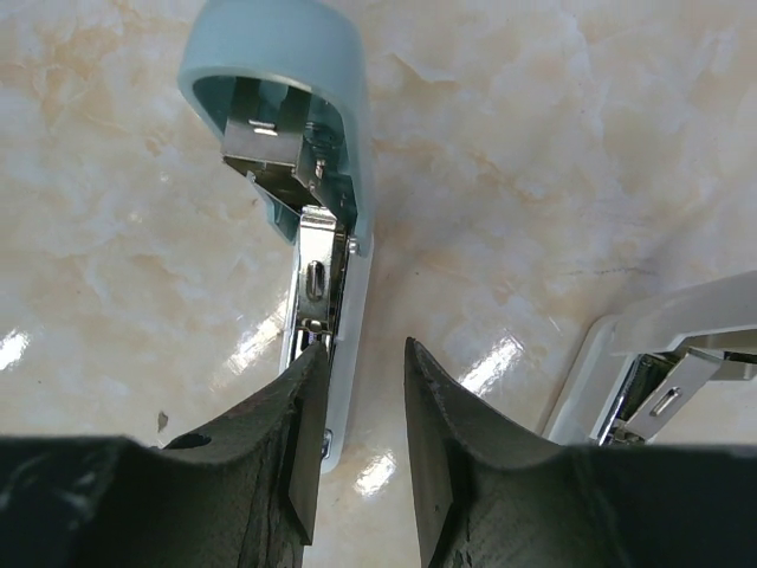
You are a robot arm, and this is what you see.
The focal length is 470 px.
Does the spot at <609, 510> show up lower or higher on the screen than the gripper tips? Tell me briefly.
The spot at <609, 510> is lower in the frame.
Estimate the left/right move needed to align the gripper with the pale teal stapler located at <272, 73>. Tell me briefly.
About 1.1 cm to the left.
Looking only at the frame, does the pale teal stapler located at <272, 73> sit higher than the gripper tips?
Yes.
